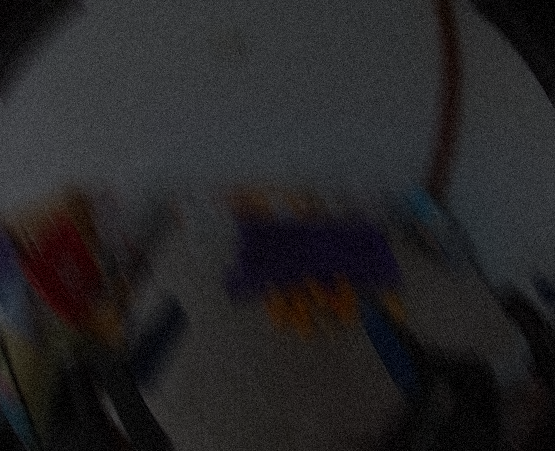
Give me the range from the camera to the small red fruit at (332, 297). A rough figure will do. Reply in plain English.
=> I'd say 350 mm.
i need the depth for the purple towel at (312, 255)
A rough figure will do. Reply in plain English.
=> Depth: 476 mm.
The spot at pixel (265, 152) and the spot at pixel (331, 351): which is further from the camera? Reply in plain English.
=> My answer is the spot at pixel (265, 152).
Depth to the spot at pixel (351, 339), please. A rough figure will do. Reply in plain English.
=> About 313 mm.
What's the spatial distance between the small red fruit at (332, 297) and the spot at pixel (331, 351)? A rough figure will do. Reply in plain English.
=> roughly 94 mm
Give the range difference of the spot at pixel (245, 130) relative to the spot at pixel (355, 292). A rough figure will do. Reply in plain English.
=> Looks like 169 mm.
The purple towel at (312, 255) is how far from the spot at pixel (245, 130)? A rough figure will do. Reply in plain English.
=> Best guess: 404 mm.
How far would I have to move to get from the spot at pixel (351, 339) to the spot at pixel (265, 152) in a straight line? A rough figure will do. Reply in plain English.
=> approx 544 mm
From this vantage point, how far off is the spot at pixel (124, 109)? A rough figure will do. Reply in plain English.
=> Around 463 mm.
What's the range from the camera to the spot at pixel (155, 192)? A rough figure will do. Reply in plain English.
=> It's 651 mm away.
